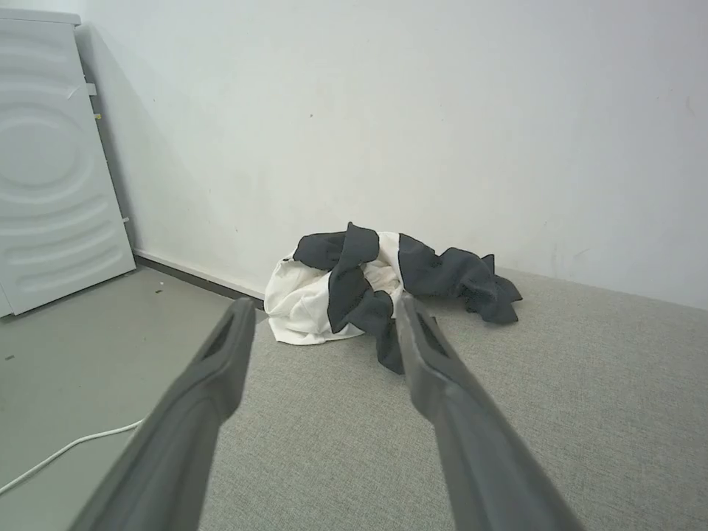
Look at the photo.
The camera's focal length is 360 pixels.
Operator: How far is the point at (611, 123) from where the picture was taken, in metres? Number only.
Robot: 0.524
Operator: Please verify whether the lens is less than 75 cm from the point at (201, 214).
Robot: No
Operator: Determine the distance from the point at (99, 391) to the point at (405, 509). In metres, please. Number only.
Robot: 0.928
